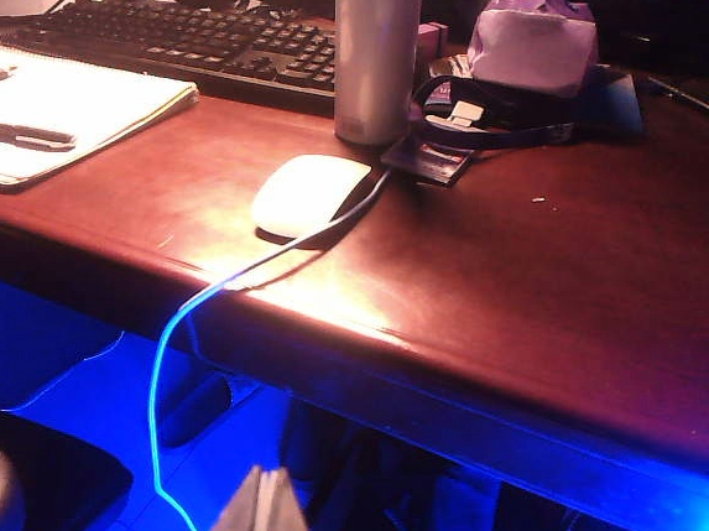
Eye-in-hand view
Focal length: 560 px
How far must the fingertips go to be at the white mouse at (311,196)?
around 29.5 cm

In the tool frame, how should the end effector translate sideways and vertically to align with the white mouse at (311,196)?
left: 0.2 cm / down: 7.1 cm

